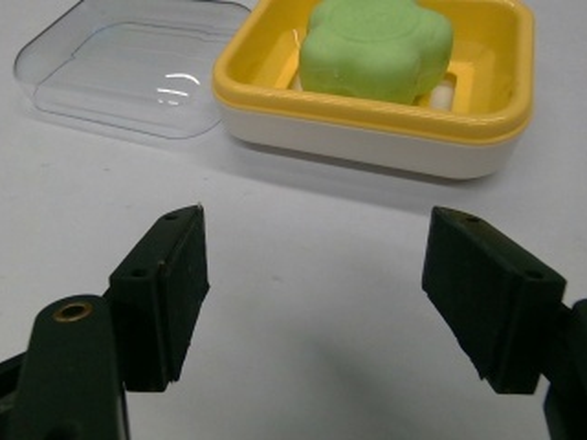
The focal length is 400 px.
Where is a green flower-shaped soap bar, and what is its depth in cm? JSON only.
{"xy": [378, 43], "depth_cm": 15.6}
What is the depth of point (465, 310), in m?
0.08
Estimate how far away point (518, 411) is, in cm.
11.9
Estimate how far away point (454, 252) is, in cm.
8.8
